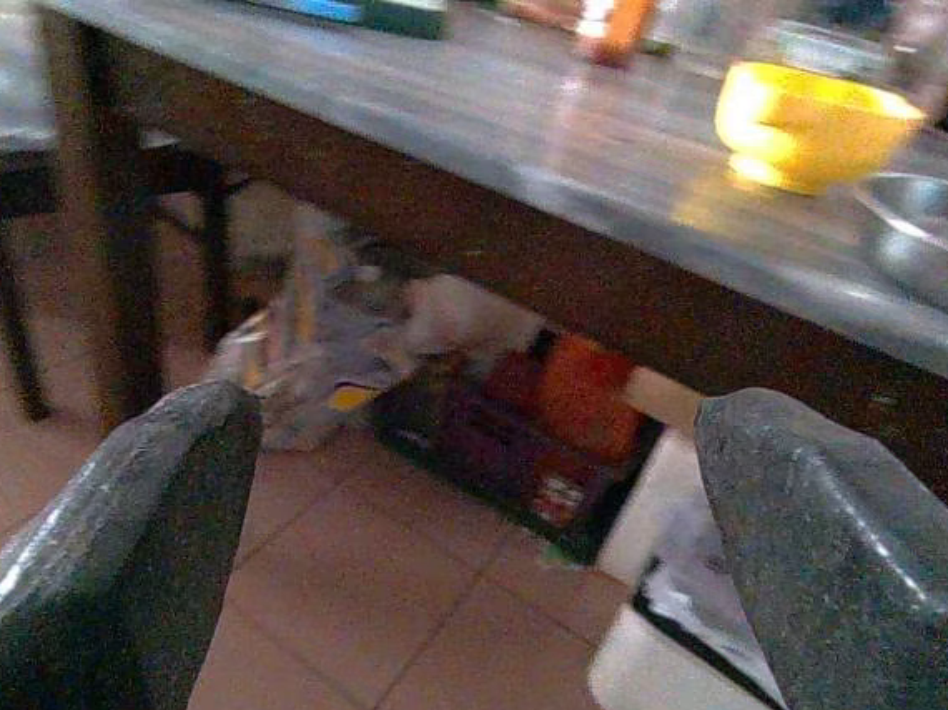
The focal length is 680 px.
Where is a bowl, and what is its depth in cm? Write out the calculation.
Location: (802, 132)
Endpoints: (717, 112), (892, 151)
Apparent span = sqrt((892 - 717)^2 + (151 - 112)^2) = 179 px
True span: about 9.7 cm
Depth = focal length * true span / apparent span = 680 * 9.7 / 179 = 36.8 cm
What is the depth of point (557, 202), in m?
0.344
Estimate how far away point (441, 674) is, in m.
0.901
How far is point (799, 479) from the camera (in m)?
0.074
